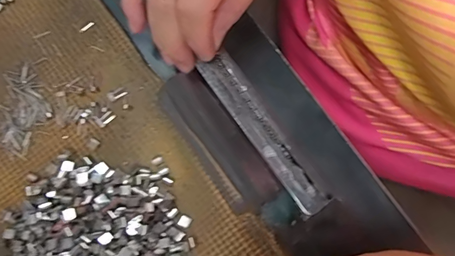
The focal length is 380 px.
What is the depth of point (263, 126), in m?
0.232
